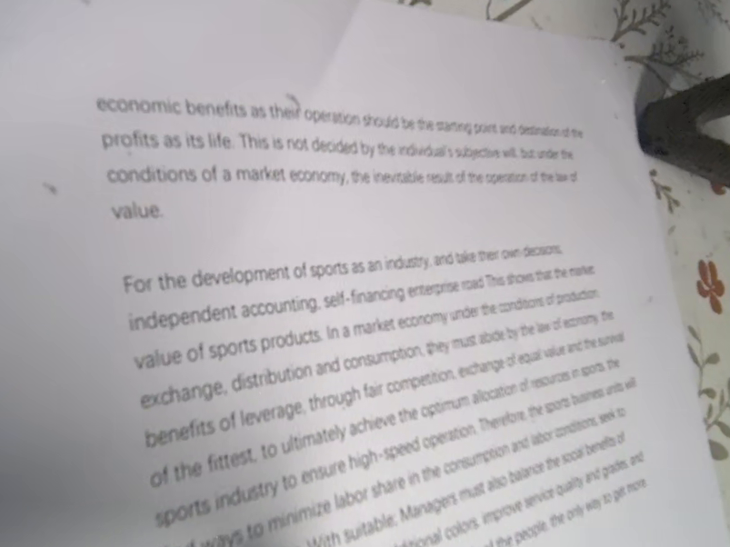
What distance is the spot at pixel column 441, row 252 from the camera at?
[A] 7.1 cm
[B] 15.4 cm
Answer: B
Taking depth into account, what's the distance between the spot at pixel column 456, row 326 and the spot at pixel column 279, row 326?
[A] 1.1 cm
[B] 2.3 cm
[C] 4.9 cm
Answer: C
Depth of the spot at pixel column 279, row 326 from the viewer?
[A] 12.2 cm
[B] 4.0 cm
[C] 21.2 cm
[D] 7.0 cm
Answer: A
Depth estimate for the spot at pixel column 183, row 408, please.
[A] 10.6 cm
[B] 4.9 cm
Answer: A
How far is it from the spot at pixel column 33, row 322 over to the spot at pixel column 441, row 252?
[A] 9.5 cm
[B] 14.2 cm
[C] 21.1 cm
Answer: A
